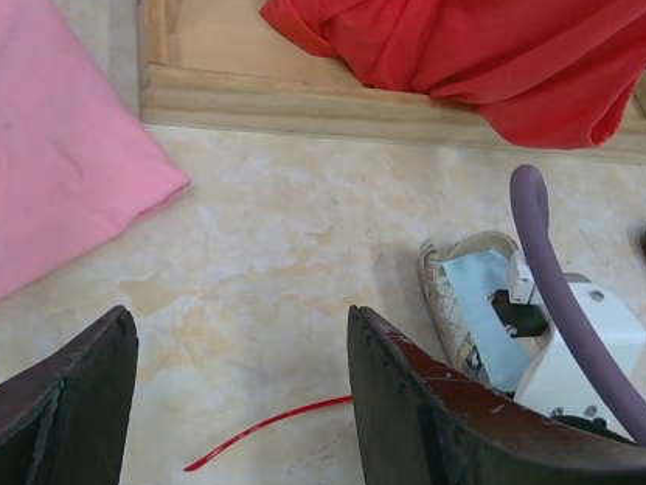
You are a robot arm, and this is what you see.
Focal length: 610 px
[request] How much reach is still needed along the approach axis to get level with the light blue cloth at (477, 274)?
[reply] Approximately 20.9 cm.
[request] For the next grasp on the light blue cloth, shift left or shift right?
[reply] Right.
